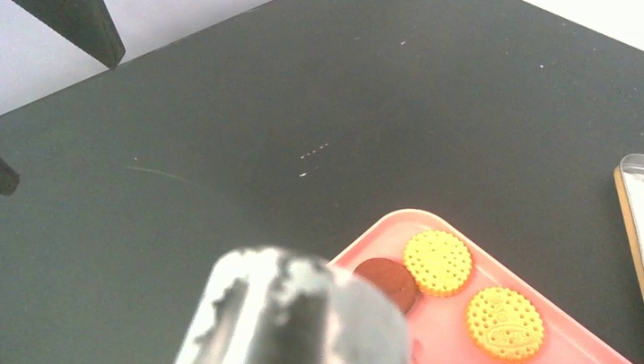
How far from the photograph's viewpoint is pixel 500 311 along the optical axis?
254 mm

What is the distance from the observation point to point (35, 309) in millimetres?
277

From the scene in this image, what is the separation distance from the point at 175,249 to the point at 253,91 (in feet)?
0.64

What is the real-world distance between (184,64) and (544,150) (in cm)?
39.6

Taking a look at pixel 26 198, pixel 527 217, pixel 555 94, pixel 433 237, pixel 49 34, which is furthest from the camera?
pixel 49 34

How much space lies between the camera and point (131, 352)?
25.7 cm

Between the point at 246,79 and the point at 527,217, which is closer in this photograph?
the point at 527,217

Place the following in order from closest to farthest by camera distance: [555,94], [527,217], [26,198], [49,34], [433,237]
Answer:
[433,237] < [527,217] < [26,198] < [555,94] < [49,34]

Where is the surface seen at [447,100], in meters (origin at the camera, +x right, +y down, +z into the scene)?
(0.127, -0.083, 0.397)

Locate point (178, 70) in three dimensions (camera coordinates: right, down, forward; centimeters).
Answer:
(-16.9, -13.1, 44.7)

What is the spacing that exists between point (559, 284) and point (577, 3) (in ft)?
1.29

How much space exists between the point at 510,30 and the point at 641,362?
375mm

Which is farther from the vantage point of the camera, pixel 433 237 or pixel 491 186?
pixel 491 186

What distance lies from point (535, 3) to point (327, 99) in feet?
1.13

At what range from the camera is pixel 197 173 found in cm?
35.0

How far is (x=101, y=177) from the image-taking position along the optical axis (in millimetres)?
352

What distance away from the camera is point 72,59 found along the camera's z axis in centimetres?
48.1

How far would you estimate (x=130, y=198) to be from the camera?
33.5 cm

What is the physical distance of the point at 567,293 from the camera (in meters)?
0.27

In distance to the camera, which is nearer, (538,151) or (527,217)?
(527,217)

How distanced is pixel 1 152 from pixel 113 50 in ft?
1.00

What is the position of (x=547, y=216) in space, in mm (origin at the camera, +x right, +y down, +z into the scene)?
(178, 27, 310)

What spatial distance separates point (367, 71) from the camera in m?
0.43
